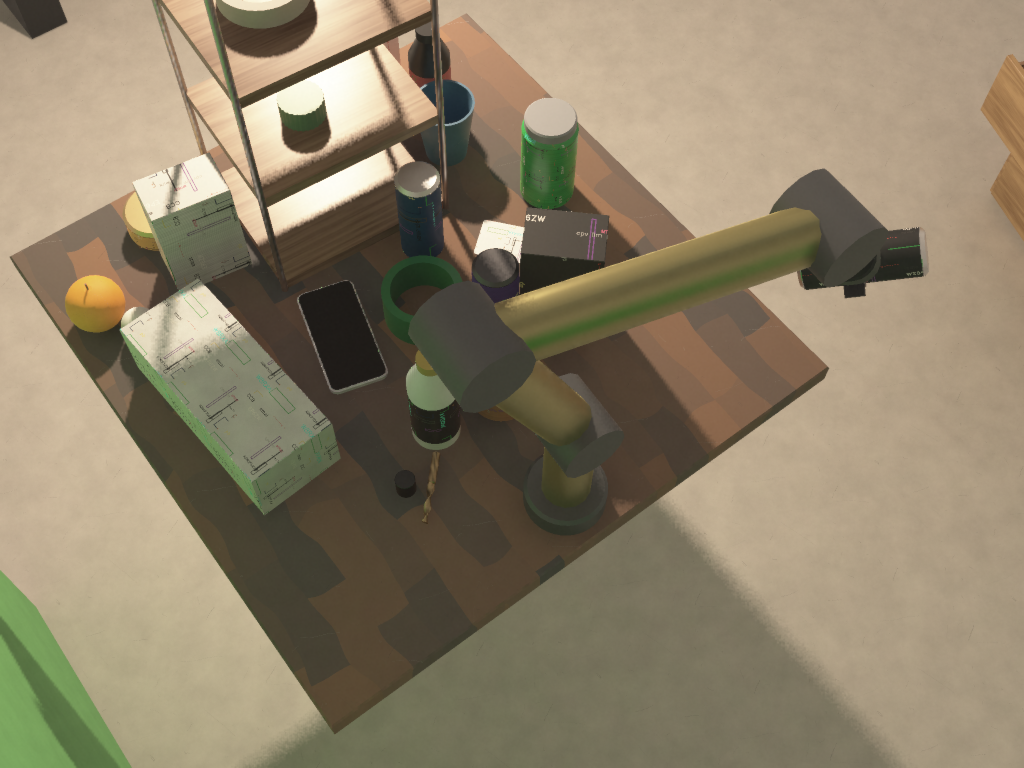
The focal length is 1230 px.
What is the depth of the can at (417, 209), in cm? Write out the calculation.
True size: about 5.1 cm
Opposite edges: (397, 210), (441, 208)
Size in pixels = sqrt((441 - 397)^2 + (210 - 208)^2) = 44 px
Distance from the camera = focal length * true size / size in pixels = 1230 * 5.1 / 44 = 142.6 cm
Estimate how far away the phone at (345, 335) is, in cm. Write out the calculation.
True size: about 6.9 cm
Opposite edges: (314, 347), (369, 326)
Size in pixels = sqrt((369 - 314)^2 + (347 - 326)^2) = 59 px
Distance from the camera = focal length * true size / size in pixels = 1230 * 6.9 / 59 = 143.8 cm
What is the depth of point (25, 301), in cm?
250.4
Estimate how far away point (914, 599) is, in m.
2.210
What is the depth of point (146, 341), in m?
1.359
